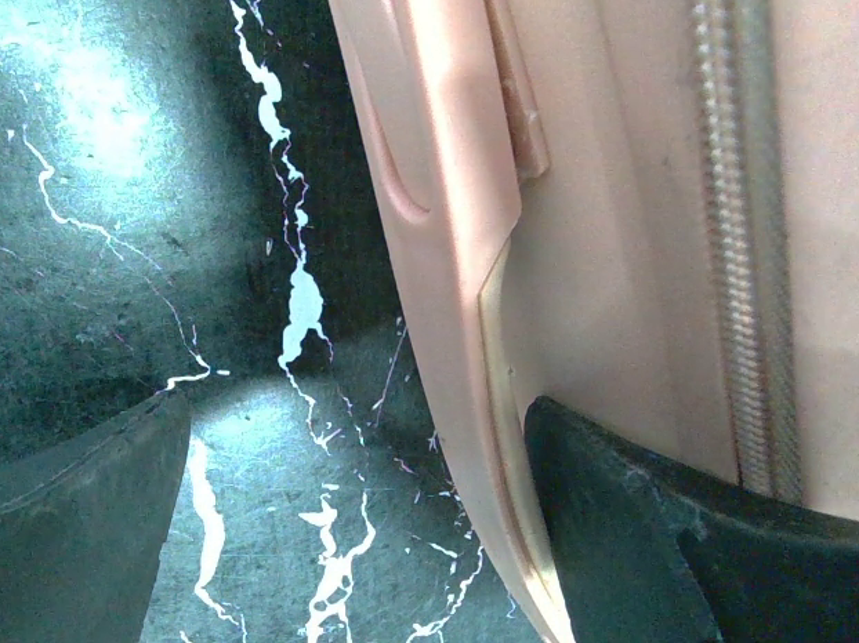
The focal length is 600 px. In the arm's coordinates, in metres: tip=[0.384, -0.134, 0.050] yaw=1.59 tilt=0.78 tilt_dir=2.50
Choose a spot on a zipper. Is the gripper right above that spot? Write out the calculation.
Zipper: pixel (743, 200)
Spot straight below the gripper: (298, 366)
Gap right in the picture ≈ 0.011 m
Gap up in the picture ≈ 0.054 m
Picture right, in the arm's axes = (cos(yaw), sin(yaw)) = (cos(1.59), sin(1.59)) = (-0.019, 1.000)
Picture up, in the arm's axes = (-sin(yaw), cos(yaw)) = (-1.000, -0.019)
Move = gap right · picture right + gap up · picture up = 0.011 · (-0.019, 1.000) + 0.054 · (-1.000, -0.019) = (-0.054, 0.010) m
Target = tip + move = (0.384, -0.134) + (-0.054, 0.010) = (0.330, -0.124) m
Distance to move = √((-0.054)² + 0.010²) = 0.055 m
Lined up (within 0.02 m)? 0.055 ≥ 0.02, so no
